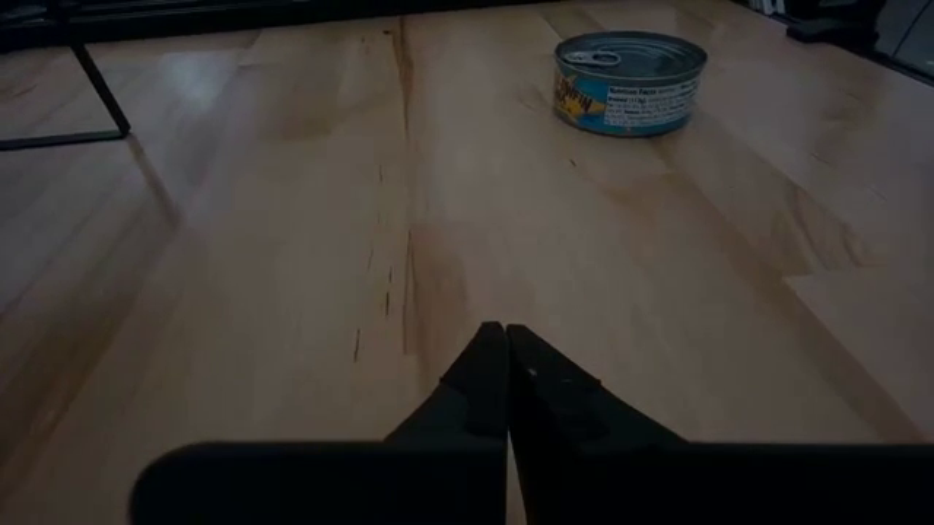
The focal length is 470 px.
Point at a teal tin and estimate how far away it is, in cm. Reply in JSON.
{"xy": [628, 72], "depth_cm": 26.4}
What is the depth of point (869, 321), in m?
0.160
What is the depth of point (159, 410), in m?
0.148
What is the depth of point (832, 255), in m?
0.185
